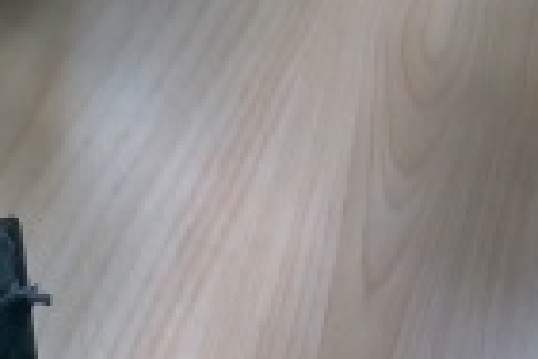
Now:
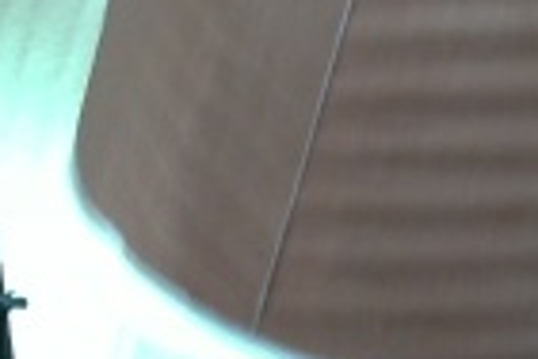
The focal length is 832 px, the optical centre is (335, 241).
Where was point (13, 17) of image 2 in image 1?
hidden
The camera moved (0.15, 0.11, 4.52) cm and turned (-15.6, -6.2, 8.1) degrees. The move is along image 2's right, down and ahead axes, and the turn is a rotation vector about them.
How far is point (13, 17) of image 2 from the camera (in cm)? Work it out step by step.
Match in image 1: hidden, so can't triangulate
Depth by eye ≈ 18.1 cm
